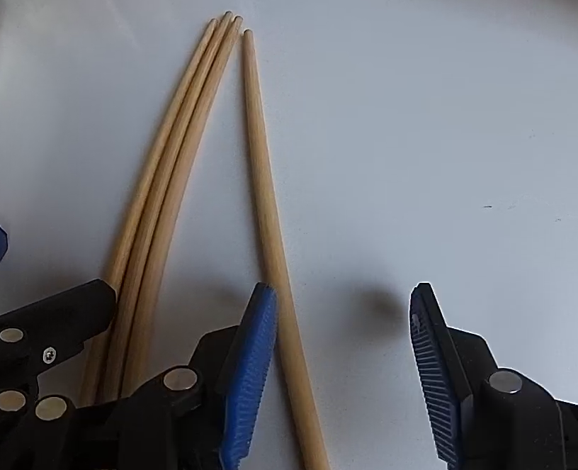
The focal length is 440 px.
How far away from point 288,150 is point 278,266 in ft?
0.157

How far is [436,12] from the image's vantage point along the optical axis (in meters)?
0.185

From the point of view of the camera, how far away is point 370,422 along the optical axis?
119 mm

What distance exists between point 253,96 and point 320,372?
11.4cm

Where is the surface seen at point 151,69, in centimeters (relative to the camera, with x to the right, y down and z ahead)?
(-7.3, -8.3, 20.6)

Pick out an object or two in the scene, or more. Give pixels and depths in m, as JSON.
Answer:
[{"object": "single chopstick", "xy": [270, 226], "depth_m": 0.151}, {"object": "counter", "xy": [518, 113], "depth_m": 0.153}]

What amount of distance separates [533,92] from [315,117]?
0.093 m

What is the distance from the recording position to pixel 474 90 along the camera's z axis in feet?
0.529

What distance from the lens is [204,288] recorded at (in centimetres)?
14.9

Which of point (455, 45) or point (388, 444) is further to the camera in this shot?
point (455, 45)

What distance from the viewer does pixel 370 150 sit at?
0.520 feet

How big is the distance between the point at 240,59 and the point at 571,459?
7.79 inches

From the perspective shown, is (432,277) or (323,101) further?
(323,101)

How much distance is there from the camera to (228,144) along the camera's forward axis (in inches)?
6.81

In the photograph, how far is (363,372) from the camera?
0.414 feet

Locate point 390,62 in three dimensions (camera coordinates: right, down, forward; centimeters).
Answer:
(4.3, -7.5, 17.6)

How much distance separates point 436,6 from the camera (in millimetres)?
187

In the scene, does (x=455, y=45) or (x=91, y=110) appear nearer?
(x=455, y=45)
